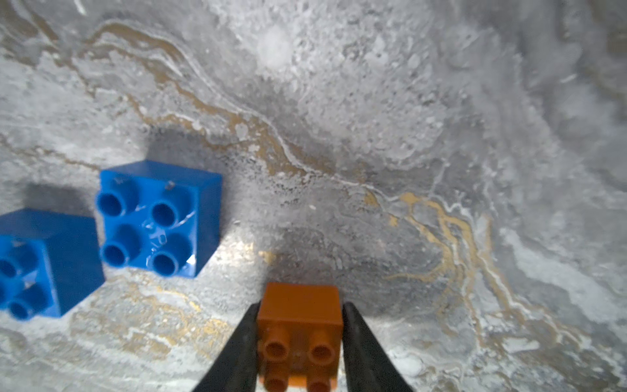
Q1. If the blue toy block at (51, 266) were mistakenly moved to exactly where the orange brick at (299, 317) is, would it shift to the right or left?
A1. right

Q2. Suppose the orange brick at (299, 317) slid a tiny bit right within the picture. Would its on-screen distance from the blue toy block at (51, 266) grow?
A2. yes

